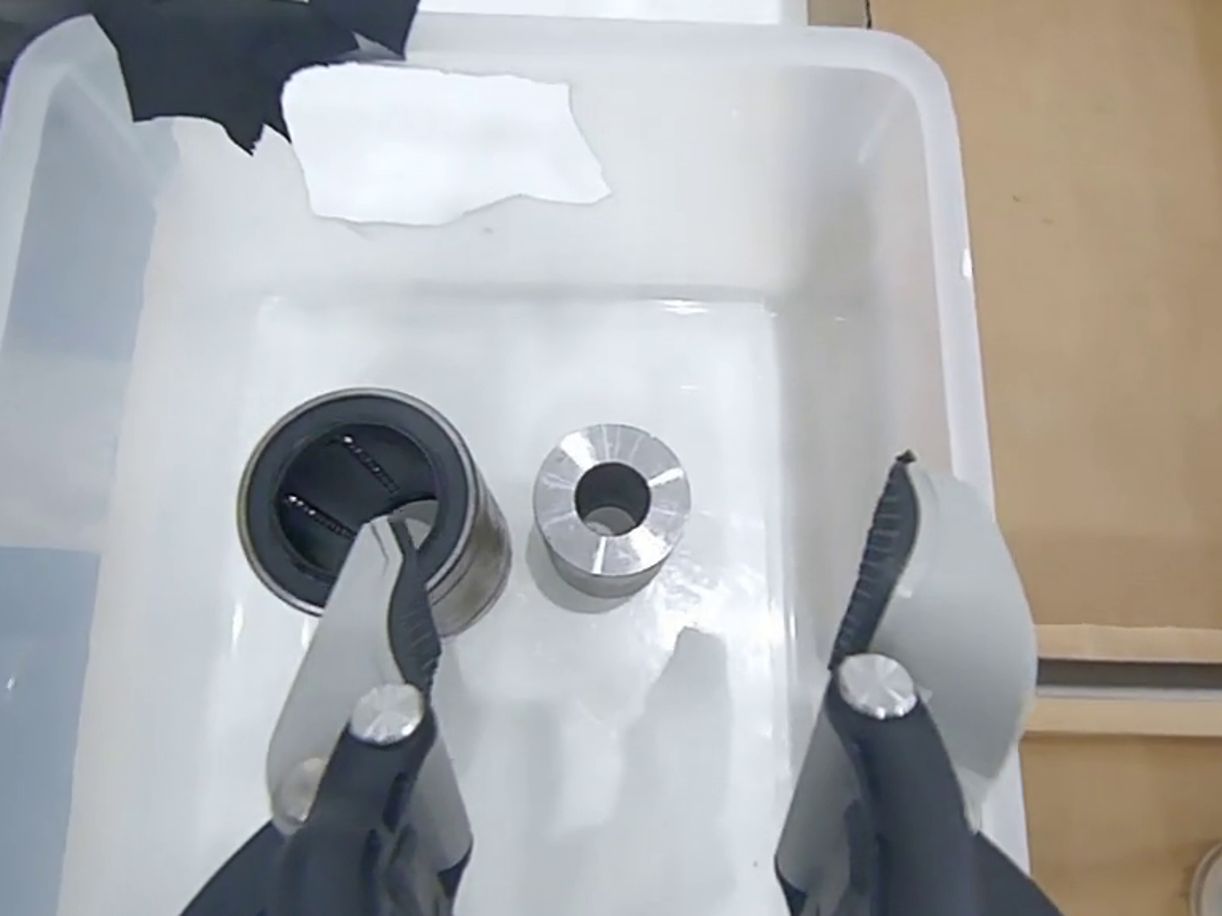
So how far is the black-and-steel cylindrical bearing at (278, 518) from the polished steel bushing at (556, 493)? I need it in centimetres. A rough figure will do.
6 centimetres
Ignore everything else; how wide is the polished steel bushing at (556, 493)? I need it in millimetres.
38 millimetres
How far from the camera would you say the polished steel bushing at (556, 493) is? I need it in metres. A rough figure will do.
0.18 metres
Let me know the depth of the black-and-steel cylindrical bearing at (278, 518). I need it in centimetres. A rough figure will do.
16 centimetres
